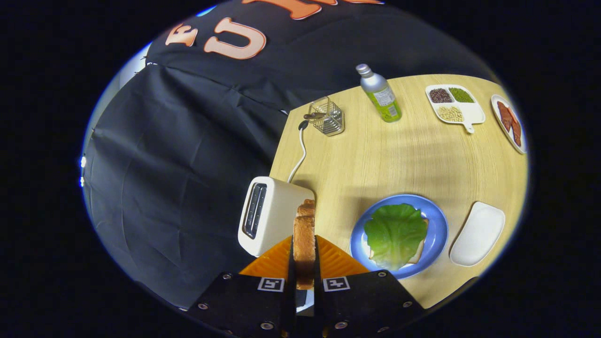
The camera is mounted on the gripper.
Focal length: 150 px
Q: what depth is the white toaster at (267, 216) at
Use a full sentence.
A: In camera coordinates, the white toaster at (267, 216) has a depth of 0.312 meters.
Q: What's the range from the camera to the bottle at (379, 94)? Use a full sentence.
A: Along the camera's viewing axis, the bottle at (379, 94) is 0.252 meters out.
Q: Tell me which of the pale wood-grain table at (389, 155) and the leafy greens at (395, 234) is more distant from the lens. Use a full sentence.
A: Out of the pale wood-grain table at (389, 155) and the leafy greens at (395, 234), the one further from the camera is the pale wood-grain table.
